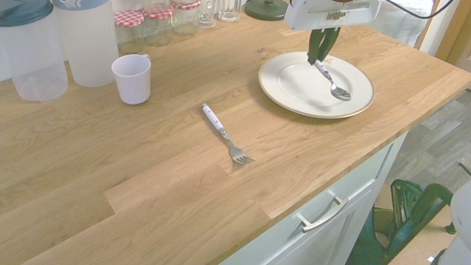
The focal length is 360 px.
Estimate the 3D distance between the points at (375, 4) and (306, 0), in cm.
15.6
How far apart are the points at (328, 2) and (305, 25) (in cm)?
6.0
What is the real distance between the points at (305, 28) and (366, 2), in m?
0.133
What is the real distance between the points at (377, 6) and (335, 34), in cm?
9.3
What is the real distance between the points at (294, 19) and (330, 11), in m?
0.075
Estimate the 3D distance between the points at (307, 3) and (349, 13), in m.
0.106
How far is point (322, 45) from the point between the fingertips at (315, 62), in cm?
4.5
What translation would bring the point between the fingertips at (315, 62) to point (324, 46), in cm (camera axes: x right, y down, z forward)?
0.8, -3.2, -3.4
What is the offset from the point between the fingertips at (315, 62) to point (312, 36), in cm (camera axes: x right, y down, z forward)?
-2.1, -5.0, -4.3
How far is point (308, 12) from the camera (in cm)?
70.2
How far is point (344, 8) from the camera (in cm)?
72.0
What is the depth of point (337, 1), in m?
0.689
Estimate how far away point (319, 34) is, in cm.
75.2
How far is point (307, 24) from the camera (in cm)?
71.8
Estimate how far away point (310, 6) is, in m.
0.697
